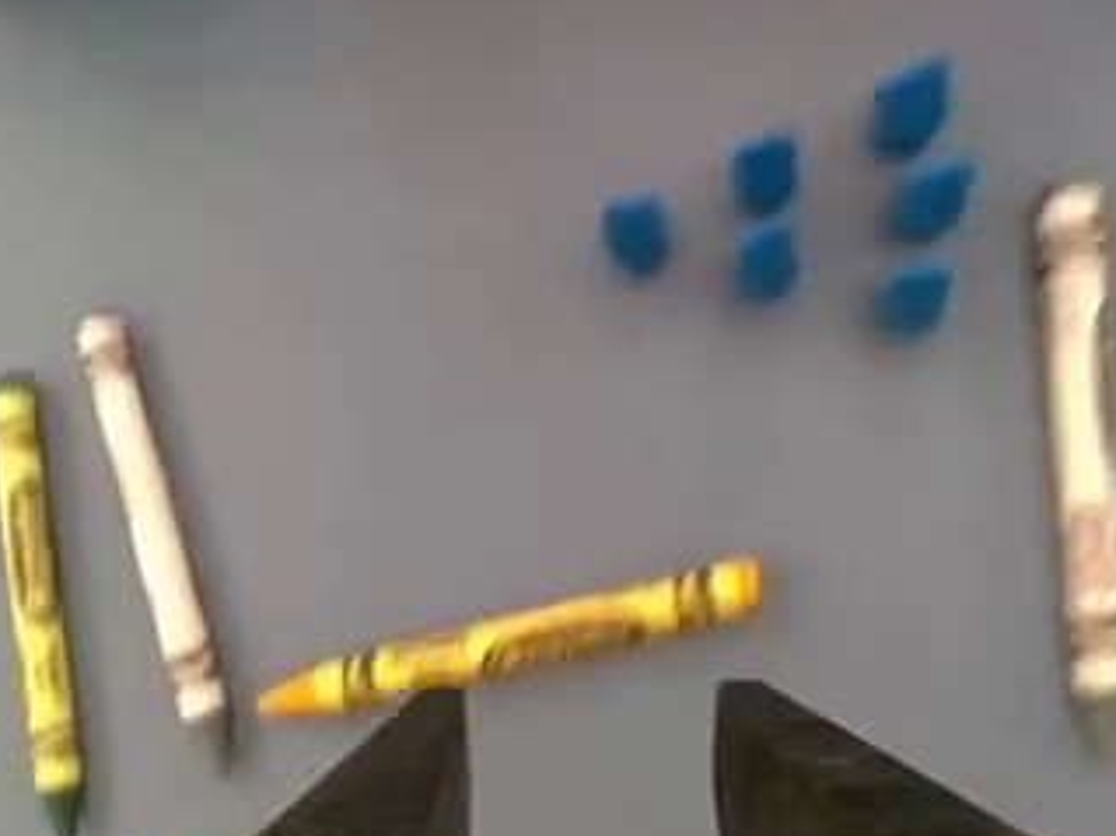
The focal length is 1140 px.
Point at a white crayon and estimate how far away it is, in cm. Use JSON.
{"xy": [1082, 442], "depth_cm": 17.3}
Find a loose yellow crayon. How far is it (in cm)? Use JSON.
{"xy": [519, 645], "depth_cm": 19.5}
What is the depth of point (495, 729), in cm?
20.1
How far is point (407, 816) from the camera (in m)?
0.077
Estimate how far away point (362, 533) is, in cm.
20.8
